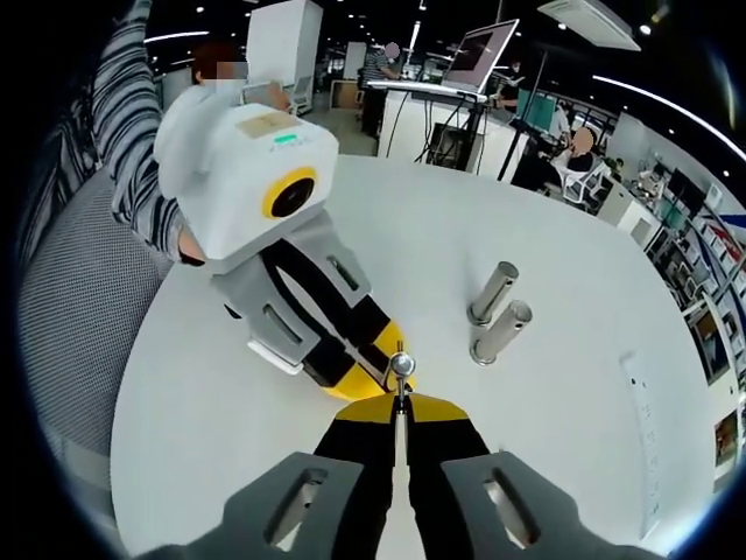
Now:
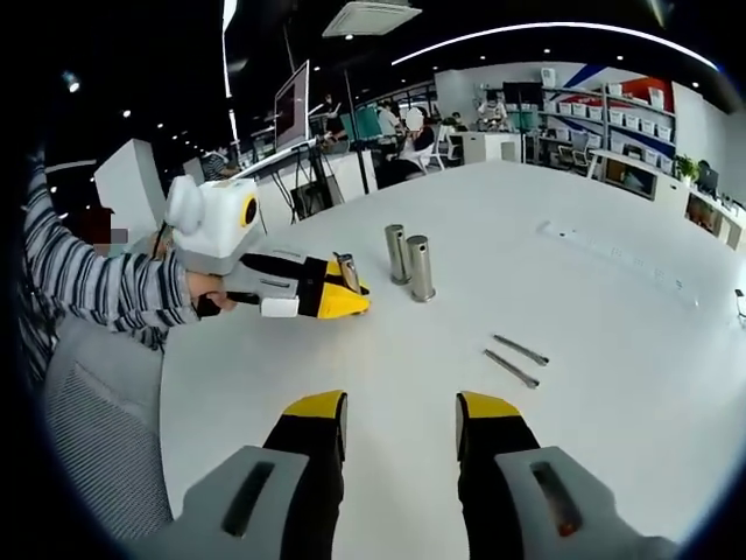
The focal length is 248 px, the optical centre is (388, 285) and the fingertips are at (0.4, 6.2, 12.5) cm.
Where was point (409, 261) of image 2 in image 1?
[498, 316]
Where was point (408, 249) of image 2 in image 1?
[505, 306]
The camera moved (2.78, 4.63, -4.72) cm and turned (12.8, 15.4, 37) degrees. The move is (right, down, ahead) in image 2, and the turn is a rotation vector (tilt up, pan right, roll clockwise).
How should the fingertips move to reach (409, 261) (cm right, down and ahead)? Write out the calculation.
Same point in image 1: (498, 316)
Lens distortion: small
With the camera's turn undone = (498, 316) rotated by (-12.8, -15.4, -37) degrees = (444, 316)
Shift in y = 316 - 261 = 55 px
Pixels from centre = 316 - 285 = 31 px
Depth = (focal length * move down - pixels from centre * move ahead) / shift = (248 * 4.63 - 31 * (-4.72)) / 55 = (1148.24 - (-146.32)) / 55 = 1294.56 / 55 = 23.5 cm
Right of the camera = (x - centre x) * depth / focal length = (409 - 388) * 23.5 / 248 = 2.0 cm
Down from the camera = (y - centre y) * depth / focal length = (261 - 285) * 23.5 / 248 = -2.3 cm
Offset = (right, down, depth) - fingertips = (2.0, -2.3, 23.5) - (0.4, 6.2, 12.5) = (1.6, -8.5, 11.0) cm
Would closing now pinch that exact spot? no
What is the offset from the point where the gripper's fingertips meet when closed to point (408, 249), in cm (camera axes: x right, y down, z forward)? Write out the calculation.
Same point in image 1: (505, 306)
Lens distortion: small
With the camera's turn undone = (505, 306) rotated by (-12.8, -15.4, -37) degrees = (443, 305)
Shift in y = 305 - 249 = 56 px
Pixels from centre = 305 - 285 = 20 px
Depth = (focal length * move down - pixels from centre * move ahead) / shift = (248 * 4.63 - 20 * (-4.72)) / 56 = (1148.24 - (-94.4)) / 56 = 1242.64 / 56 = 22.2 cm
Right of the camera = (x - centre x) * depth / focal length = (408 - 388) * 22.2 / 248 = 1.8 cm
Down from the camera = (y - centre y) * depth / focal length = (249 - 285) * 22.2 / 248 = -3.2 cm
Offset = (right, down, depth) - fingertips = (1.8, -3.2, 22.2) - (0.4, 6.2, 12.5) = (1.4, -9.4, 9.7) cm
Would closing now pinch that exact spot? no
